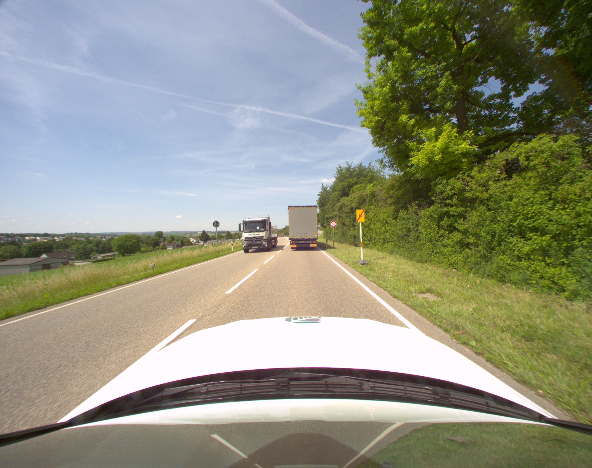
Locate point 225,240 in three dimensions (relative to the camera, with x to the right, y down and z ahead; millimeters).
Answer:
(-9354, 1038, 27820)

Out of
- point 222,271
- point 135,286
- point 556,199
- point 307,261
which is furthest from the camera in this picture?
point 307,261

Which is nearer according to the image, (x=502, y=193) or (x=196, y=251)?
(x=502, y=193)

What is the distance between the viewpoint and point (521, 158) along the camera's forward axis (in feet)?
19.2

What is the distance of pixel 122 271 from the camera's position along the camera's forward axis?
12260mm

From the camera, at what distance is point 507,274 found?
5.79 m

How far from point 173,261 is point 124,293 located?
378 inches

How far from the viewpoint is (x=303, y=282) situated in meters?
6.92

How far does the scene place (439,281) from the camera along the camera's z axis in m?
6.24

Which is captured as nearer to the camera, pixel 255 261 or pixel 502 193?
pixel 502 193

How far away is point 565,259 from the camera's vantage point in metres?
4.77

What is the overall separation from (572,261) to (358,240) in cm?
1595

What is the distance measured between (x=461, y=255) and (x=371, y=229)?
9.58 m

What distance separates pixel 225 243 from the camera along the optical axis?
2756cm

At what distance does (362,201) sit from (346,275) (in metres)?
14.1

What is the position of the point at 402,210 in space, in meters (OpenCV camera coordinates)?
(5.70, -1.23, 12.33)

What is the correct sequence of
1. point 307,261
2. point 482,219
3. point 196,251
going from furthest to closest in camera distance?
point 196,251 → point 307,261 → point 482,219

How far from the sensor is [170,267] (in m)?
13.3

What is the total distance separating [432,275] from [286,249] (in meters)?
15.2

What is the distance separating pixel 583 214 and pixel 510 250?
70.4 inches

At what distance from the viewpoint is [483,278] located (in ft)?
18.0

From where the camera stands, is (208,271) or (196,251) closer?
(208,271)

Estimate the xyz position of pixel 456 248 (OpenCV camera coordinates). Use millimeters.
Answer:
(5634, 559, 7996)
